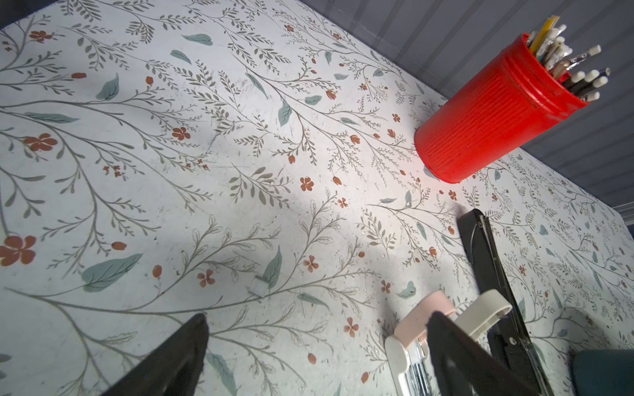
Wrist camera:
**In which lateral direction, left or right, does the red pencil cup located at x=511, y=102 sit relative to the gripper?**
right

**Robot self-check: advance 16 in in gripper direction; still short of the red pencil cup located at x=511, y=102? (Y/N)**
N

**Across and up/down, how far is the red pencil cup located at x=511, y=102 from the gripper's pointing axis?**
right by 8.4 in / up by 2.6 in

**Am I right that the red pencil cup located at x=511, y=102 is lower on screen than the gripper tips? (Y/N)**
N

